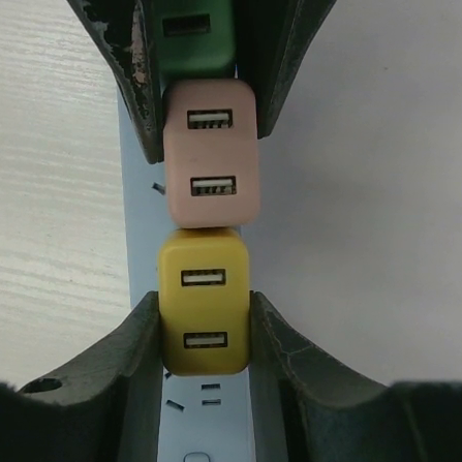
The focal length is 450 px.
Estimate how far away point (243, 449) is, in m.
0.172
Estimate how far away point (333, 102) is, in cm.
19.3
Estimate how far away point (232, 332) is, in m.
0.123
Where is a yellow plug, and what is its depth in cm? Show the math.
Location: (202, 255)
Edges: (202, 230), (206, 374)
Size in the image = sqrt((206 - 202)^2 + (374 - 230)^2) = 144 px
Actual size: about 4.0 cm
Distance from the camera = focal length * actual size / size in the image = 450 * 4.0 / 144 = 12.5 cm
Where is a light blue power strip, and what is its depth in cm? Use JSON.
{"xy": [205, 433], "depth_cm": 17.1}
